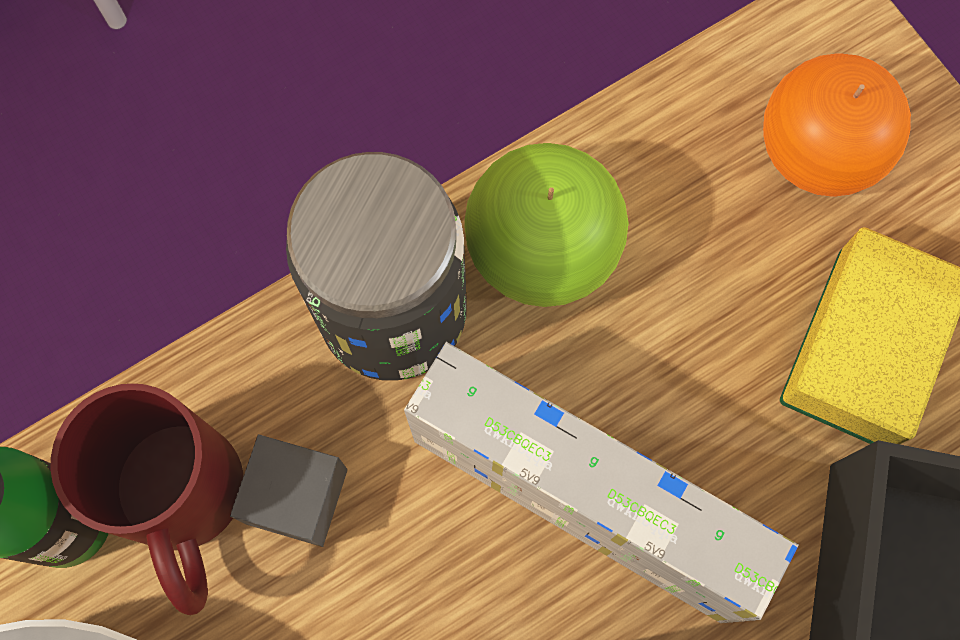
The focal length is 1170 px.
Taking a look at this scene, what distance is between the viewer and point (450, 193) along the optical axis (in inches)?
25.30

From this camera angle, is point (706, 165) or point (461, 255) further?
point (706, 165)

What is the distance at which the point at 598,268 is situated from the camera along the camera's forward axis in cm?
57.3

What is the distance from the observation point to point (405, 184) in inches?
19.93

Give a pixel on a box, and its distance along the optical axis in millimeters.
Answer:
(598, 489), 511 millimeters

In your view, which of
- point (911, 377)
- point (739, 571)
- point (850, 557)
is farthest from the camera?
point (911, 377)

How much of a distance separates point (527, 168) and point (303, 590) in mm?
238

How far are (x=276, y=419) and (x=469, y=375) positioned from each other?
0.135 m

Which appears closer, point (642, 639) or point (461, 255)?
point (461, 255)

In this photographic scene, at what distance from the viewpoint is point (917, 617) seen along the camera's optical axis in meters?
0.579

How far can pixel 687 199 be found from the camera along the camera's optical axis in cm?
64.2

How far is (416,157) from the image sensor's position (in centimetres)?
167.0

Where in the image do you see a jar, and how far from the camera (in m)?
(379, 263), 0.497 m

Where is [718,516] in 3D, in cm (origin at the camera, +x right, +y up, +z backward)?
(10.4, -8.6, -50.8)

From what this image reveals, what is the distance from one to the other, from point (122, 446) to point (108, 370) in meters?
1.054

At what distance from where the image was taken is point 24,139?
167.9cm

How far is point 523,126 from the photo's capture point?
1683mm

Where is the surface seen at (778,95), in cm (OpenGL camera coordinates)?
(15.5, 11.6, -60.5)

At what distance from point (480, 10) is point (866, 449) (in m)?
1.310
